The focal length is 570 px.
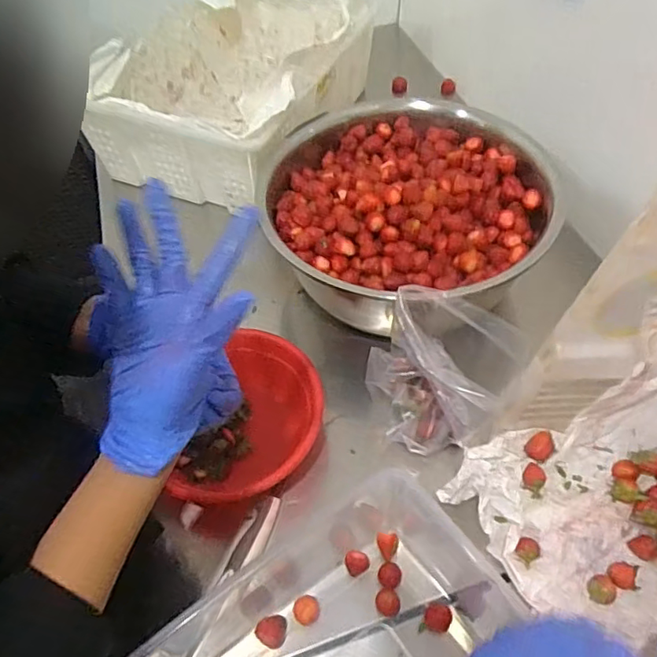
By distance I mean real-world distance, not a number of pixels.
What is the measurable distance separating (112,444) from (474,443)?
391 millimetres

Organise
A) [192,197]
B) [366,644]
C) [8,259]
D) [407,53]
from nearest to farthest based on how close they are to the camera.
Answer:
[8,259] < [366,644] < [192,197] < [407,53]

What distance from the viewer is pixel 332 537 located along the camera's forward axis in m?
0.593

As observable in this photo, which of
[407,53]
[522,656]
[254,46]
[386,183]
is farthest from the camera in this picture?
[407,53]

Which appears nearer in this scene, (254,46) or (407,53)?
(254,46)

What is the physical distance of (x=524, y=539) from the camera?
21.41 inches

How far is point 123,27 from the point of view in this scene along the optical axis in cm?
96.2

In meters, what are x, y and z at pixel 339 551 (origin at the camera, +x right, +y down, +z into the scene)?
(0.012, 0.224, 0.585)

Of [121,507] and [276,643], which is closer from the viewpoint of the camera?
[121,507]

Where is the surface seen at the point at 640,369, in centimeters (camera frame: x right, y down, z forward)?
(27.8, 3.6, 50.2)

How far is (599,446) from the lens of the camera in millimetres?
612

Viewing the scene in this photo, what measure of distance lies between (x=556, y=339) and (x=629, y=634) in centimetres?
26.9

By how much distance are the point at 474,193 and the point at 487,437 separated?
0.331m

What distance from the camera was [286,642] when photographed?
0.528 metres

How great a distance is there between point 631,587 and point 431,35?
1.031 m

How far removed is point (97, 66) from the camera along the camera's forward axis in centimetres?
89.2

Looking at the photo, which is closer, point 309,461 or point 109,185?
point 309,461

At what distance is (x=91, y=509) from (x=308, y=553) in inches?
11.28

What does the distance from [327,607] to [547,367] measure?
30.3cm

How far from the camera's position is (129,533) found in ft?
1.160

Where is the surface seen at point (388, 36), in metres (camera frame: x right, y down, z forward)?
(0.140, -0.680, 1.297)

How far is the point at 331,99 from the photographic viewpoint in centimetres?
96.4

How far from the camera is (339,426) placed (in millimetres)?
669
